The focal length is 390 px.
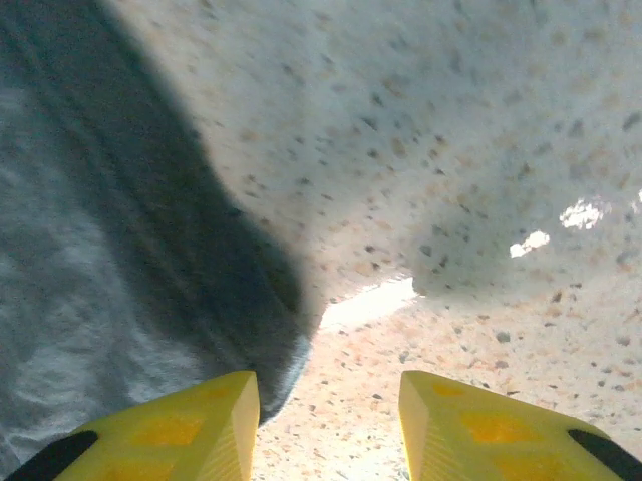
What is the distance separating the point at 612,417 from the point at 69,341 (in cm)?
18.6

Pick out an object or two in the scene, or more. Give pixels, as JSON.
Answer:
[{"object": "t-shirt", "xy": [110, 261]}]

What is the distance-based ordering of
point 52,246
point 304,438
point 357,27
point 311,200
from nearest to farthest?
point 357,27
point 311,200
point 52,246
point 304,438

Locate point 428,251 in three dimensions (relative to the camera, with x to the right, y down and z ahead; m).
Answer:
(0.027, 0.002, 0.099)

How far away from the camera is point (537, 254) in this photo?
92 millimetres

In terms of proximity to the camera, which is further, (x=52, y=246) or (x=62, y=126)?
(x=52, y=246)

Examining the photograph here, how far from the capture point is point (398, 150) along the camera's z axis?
89 millimetres

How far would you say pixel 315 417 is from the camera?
0.469ft

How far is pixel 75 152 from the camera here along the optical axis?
4.18 inches

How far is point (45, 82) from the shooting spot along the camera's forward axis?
100 mm

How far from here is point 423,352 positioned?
4.53 inches

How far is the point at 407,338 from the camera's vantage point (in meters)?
0.11

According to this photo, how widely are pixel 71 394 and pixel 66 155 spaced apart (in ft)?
0.39

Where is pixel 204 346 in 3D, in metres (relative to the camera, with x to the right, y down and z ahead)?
(-0.036, 0.031, 0.120)

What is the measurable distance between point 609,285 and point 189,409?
96 mm

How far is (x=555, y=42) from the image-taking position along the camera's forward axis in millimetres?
72

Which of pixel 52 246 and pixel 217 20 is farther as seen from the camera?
pixel 52 246

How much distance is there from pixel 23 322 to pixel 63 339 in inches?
0.70
